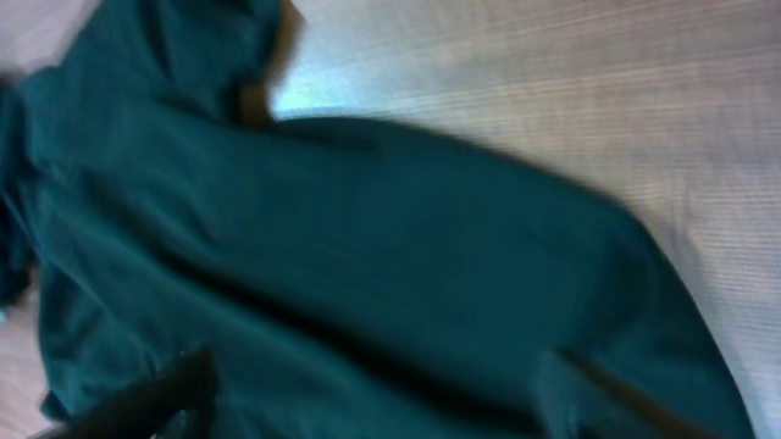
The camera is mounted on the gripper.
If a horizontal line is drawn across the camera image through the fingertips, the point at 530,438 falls below it.
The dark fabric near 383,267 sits 131 mm from the gripper's fingertips.
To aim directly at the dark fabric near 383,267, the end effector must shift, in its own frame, down.
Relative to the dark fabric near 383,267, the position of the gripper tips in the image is lower.
